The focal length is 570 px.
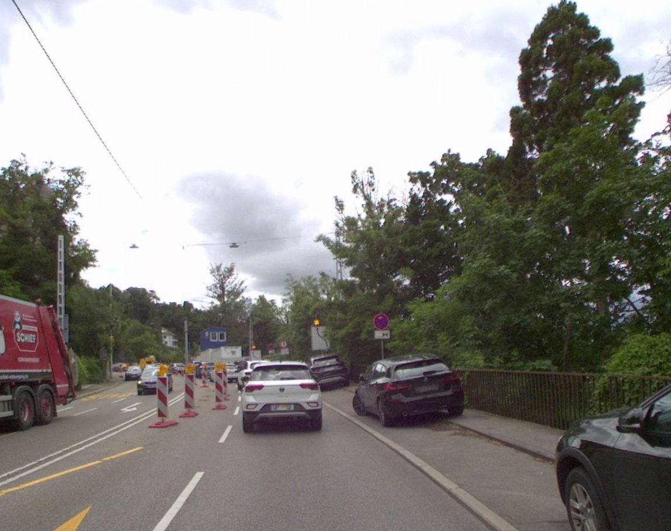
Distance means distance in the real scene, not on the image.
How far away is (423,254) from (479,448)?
69.5 ft

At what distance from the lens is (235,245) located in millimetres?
34007

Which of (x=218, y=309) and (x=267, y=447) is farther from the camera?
(x=218, y=309)

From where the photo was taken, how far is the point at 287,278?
52.7 m

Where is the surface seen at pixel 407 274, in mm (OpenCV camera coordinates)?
(3422, 541, 28001)

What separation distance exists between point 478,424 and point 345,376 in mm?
15849

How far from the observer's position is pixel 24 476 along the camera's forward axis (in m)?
7.55

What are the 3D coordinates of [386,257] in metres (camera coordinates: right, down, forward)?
(2.99, -0.38, 35.32)

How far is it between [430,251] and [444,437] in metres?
19.8

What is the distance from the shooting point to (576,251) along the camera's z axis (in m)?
15.8

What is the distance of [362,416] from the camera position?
1442 cm

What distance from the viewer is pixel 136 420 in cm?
1534

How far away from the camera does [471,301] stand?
54.3 ft

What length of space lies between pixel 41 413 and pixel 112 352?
134 feet

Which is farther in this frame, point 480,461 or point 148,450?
point 148,450

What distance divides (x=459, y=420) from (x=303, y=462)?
4.28 metres

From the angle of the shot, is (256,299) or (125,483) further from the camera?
(256,299)

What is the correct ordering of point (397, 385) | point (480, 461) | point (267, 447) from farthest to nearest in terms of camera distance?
point (397, 385), point (267, 447), point (480, 461)

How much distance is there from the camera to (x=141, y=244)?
3310 centimetres

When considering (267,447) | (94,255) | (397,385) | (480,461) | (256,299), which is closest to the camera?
(480,461)

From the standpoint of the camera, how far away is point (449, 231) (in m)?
29.2

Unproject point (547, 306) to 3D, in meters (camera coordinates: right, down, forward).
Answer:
(5.53, 1.11, 15.37)

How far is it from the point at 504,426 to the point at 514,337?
560cm
